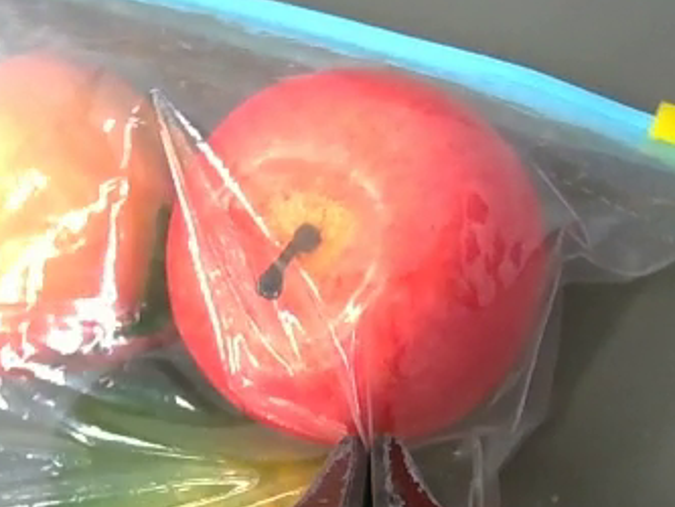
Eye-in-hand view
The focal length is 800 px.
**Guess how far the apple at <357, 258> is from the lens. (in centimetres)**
13.7 cm

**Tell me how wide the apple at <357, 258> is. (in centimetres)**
7.3 cm

